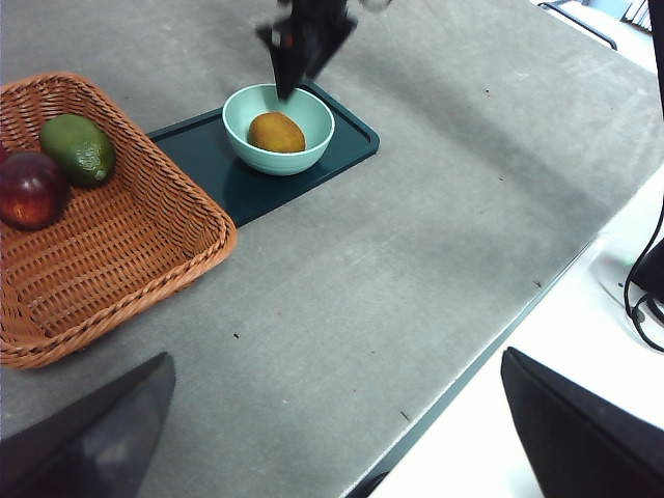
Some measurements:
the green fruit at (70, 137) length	2.9 inches
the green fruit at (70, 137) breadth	1.9 inches
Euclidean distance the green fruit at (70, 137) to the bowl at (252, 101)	7.7 inches
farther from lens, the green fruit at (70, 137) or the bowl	The bowl
